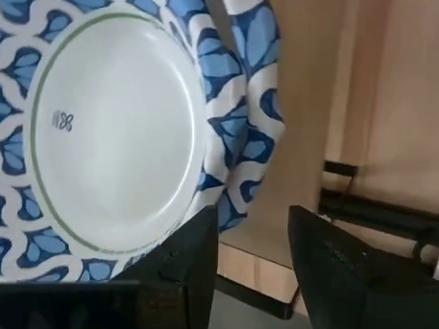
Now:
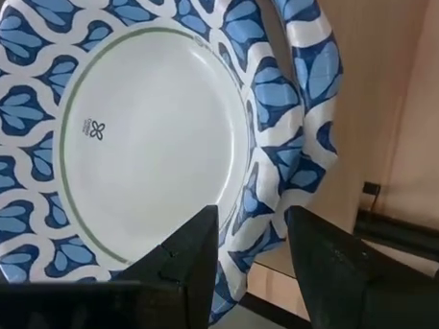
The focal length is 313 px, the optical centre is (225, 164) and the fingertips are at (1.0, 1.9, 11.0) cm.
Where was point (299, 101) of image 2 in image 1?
[241, 70]
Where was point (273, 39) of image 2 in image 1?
[214, 11]
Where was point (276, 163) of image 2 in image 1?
[220, 134]
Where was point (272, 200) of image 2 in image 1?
[219, 172]
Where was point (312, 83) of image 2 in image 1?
[250, 51]
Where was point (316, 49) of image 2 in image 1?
[250, 15]
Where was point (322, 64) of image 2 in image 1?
[257, 30]
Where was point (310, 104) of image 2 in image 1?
[251, 72]
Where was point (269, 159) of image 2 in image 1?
[214, 131]
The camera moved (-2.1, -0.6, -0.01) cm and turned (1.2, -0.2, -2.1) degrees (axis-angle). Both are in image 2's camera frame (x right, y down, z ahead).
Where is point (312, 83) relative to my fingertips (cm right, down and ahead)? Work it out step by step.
Match in image 1: (250, 51)
Lens distortion: small
Corrected for the turn = (250, 51) rotated by (-1.2, 0.2, 2.1) degrees = (255, 59)
Parallax in x = 255 - 312 = -57 px
Pixels from centre = 255 - 225 = 30 px
Depth = (focal length * move right - pixels from centre * move ahead) / parallax = (313 * (-2.1) - 30 * (-0.01)) / (-57) = (-657.3 - (-0.3)) / (-57) = -657 / (-57) = 11.5 cm
Right of the camera = (x - centre x) * depth / focal length = (312 - 225) * 11.5 / 313 = 3.2 cm
Down from the camera = (y - centre y) * depth / focal length = (83 - 164) * 11.5 / 313 = -3.0 cm
From the fingertips = (right, down, depth) - fingertips = (3.2, -3.0, 11.5) - (1.0, 1.9, 11.0) = (2.2, -4.9, 0.5) cm
Would the fingertips close on that exact spot? no
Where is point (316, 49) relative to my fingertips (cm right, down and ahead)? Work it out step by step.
Match in image 1: (250, 15)
Lens distortion: small
Corrected for the turn = (250, 15) rotated by (-1.2, 0.2, 2.1) degrees = (256, 24)
Parallax in x = 256 - 316 = -60 px
Pixels from centre = 256 - 225 = 31 px
Depth = (focal length * move right - pixels from centre * move ahead) / parallax = (313 * (-2.1) - 31 * (-0.01)) / (-60) = (-657.3 - (-0.31)) / (-60) = -656.99 / (-60) = 10.9 cm
Right of the camera = (x - centre x) * depth / focal length = (316 - 225) * 10.9 / 313 = 3.2 cm
Down from the camera = (y - centre y) * depth / focal length = (49 - 164) * 10.9 / 313 = -4.0 cm
From the fingertips = (right, down, depth) - fingertips = (3.2, -4.0, 10.9) - (1.0, 1.9, 11.0) = (2.2, -5.9, -0.1) cm
Would the fingertips close on that exact spot? no
